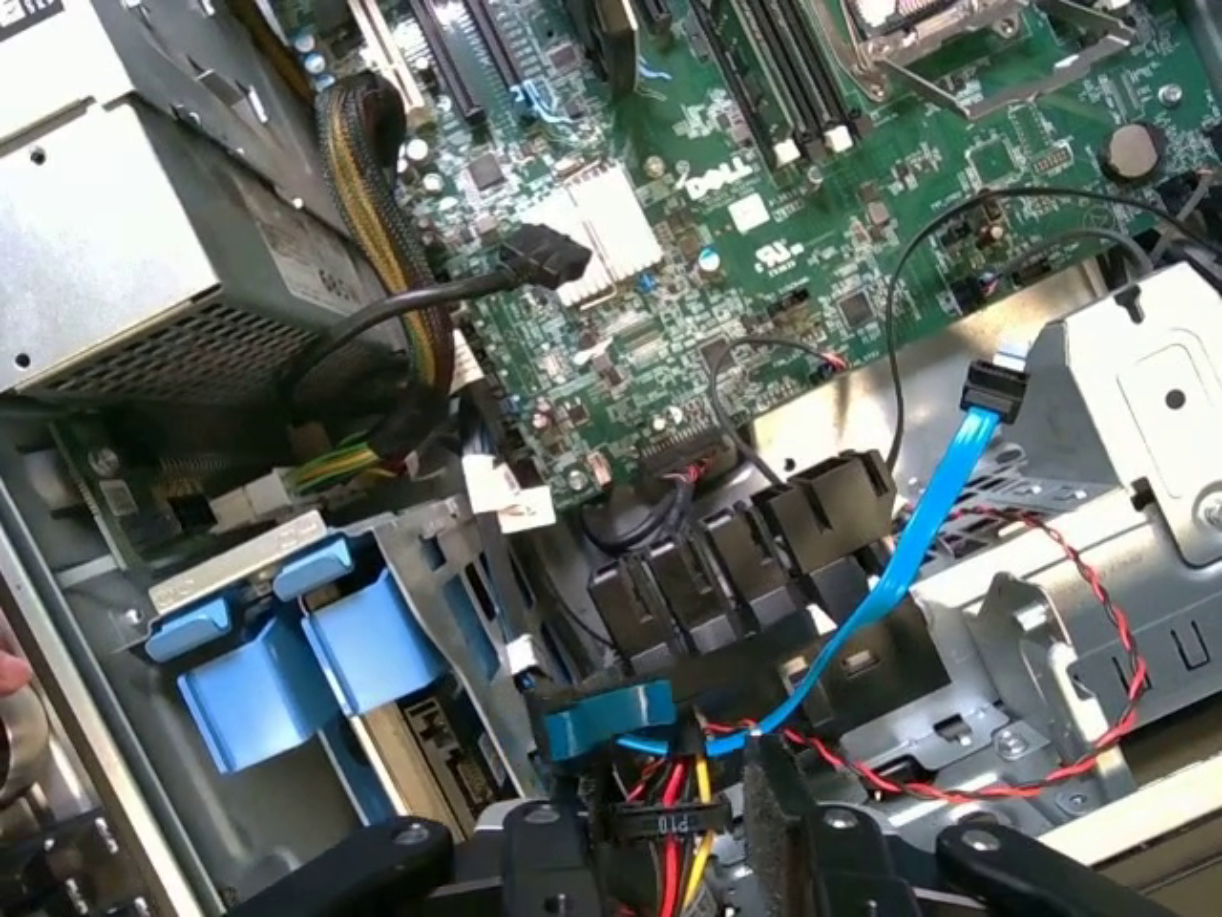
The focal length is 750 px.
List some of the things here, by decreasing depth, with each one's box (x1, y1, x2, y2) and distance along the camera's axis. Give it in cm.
1. green motherboard: [382, 0, 1218, 506], 30.2 cm
2. black cable: [579, 481, 684, 558], 29.7 cm
3. black cable: [661, 480, 695, 537], 29.5 cm
4. black RAM slot: [691, 0, 777, 168], 29.4 cm
5. black RAM slot: [466, 0, 523, 88], 29.1 cm
6. black RAM slot: [411, 0, 487, 126], 29.0 cm
7. black RAM slot: [773, 0, 850, 134], 28.6 cm
8. black RAM slot: [748, 0, 823, 155], 27.1 cm
9. black cable: [516, 535, 619, 657], 26.6 cm
10. black cable: [458, 397, 531, 642], 25.3 cm
11. metal drive bracket: [876, 0, 1136, 122], 25.2 cm
12. metal drive bracket: [1010, 264, 1222, 567], 22.2 cm
13. black cable: [281, 267, 523, 405], 22.1 cm
14. metal drive bracket: [966, 573, 1136, 799], 18.8 cm

